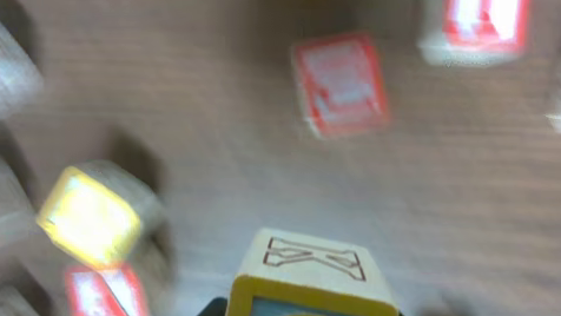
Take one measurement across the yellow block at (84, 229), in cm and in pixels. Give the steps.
Physical span ~ 3.3 cm
Edges: (69, 254), (110, 190)
Span in pixels = sqrt((110 - 69)**2 + (254 - 190)**2) = 76 px
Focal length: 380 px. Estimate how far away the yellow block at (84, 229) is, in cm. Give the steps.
Distance from the camera = focal length * physical span / span in pixels = 380 * 3.3 / 76 = 16.5 cm
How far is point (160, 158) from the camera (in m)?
0.183
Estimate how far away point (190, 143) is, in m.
0.182
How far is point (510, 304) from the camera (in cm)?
19.4
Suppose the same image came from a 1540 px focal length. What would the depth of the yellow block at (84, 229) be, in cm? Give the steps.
Distance from the camera = focal length * physical span / span in pixels = 1540 * 3.3 / 76 = 66.9 cm
